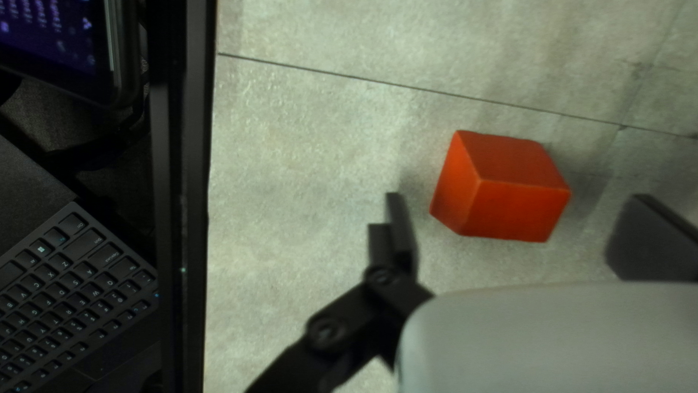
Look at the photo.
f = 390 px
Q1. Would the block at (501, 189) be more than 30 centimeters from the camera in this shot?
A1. no

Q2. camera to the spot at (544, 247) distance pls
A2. 19.9 centimeters

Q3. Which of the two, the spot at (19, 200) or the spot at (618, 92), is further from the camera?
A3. the spot at (19, 200)

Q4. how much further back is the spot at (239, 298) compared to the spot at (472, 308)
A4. 11.3 centimeters

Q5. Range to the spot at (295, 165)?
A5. 15.9 centimeters

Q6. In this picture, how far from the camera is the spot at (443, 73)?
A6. 14.8 centimeters

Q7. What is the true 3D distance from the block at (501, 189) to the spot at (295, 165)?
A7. 8.0 centimeters

